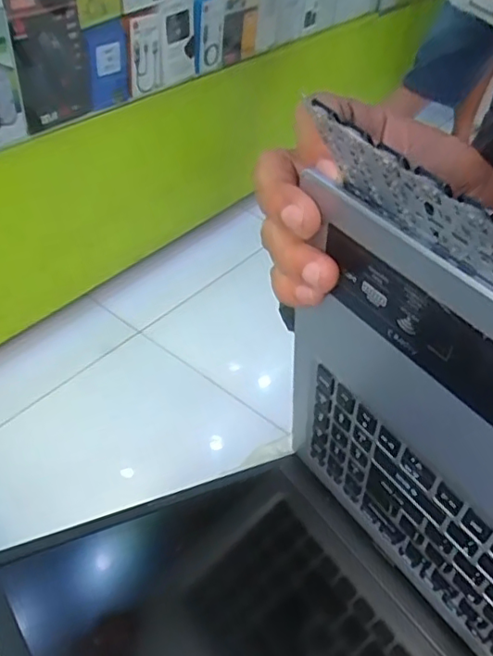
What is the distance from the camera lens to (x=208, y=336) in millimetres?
1519

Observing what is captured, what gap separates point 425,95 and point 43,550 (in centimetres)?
138.0

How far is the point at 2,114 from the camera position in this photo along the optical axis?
0.967 metres

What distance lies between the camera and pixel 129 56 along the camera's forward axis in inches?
45.20

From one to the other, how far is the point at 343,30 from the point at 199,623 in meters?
1.848

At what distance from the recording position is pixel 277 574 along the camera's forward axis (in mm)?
387

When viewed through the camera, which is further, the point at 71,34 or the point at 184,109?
the point at 184,109

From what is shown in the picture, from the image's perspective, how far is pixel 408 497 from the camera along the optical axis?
11.69 inches

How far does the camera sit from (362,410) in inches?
11.53

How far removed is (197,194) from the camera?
152.0 cm

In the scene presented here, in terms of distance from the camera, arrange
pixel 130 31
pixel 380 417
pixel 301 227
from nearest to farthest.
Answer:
pixel 301 227 < pixel 380 417 < pixel 130 31

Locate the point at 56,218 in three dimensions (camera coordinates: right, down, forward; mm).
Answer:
(-396, -228, 1209)

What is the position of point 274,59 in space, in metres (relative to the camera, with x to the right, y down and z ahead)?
(0.075, -0.712, 1.555)

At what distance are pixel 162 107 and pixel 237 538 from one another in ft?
3.563

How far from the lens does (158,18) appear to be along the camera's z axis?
1158mm

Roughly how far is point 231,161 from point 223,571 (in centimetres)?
130.8

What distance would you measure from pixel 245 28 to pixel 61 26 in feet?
1.863

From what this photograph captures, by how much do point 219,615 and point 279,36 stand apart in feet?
4.873

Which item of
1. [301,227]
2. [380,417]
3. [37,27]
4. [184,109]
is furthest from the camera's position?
[184,109]

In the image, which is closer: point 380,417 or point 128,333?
point 380,417

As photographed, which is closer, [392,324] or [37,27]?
[392,324]

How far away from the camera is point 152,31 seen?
1158 millimetres

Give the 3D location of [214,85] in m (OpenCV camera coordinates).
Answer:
(-0.076, -0.579, 1.397)
